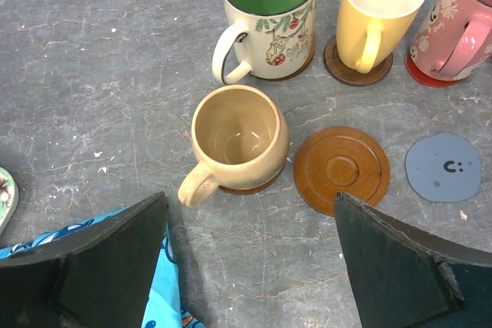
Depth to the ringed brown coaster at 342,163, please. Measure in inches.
13.8in
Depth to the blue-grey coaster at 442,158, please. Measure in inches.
13.5in
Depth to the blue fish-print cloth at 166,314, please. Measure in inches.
11.0in
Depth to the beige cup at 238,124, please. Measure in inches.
13.8in
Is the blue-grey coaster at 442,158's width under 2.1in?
no
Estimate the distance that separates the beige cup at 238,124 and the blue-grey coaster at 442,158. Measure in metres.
0.242m
